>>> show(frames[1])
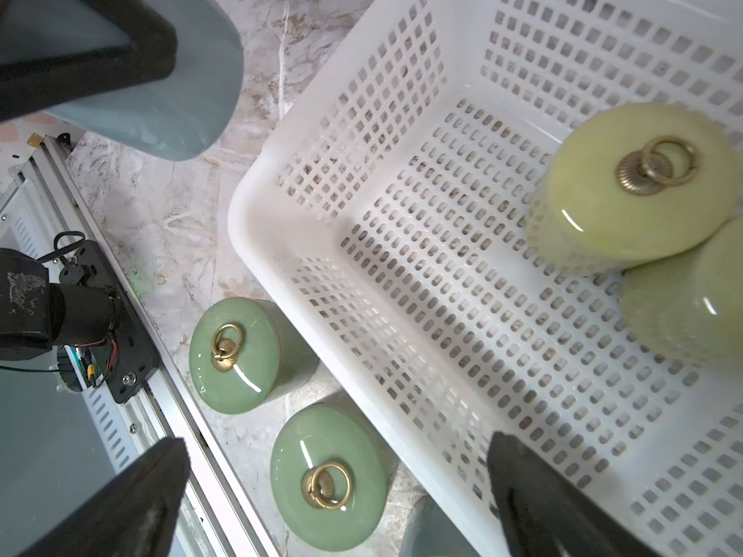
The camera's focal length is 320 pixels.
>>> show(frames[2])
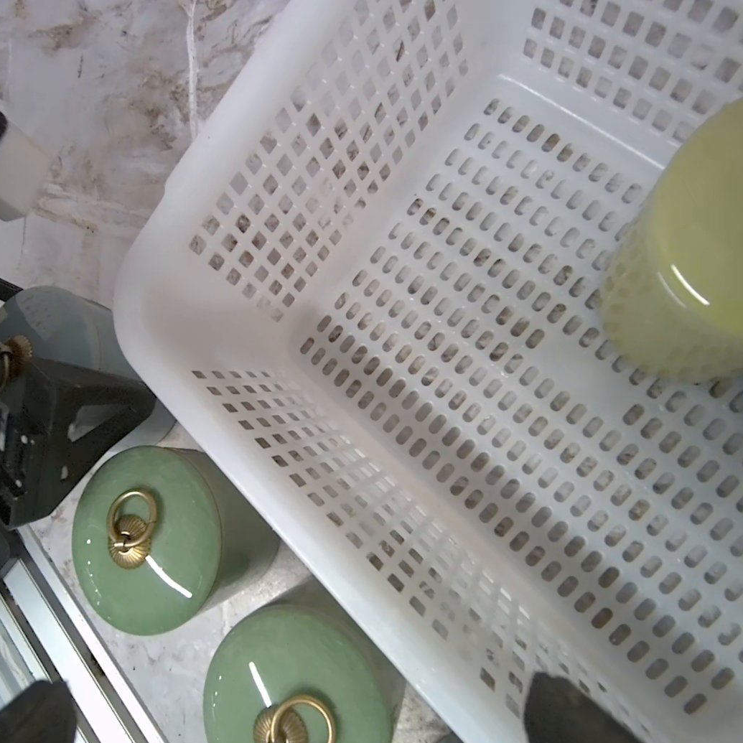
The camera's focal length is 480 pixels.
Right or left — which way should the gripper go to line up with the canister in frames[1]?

Left.

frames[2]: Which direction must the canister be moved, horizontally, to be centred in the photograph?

Right.

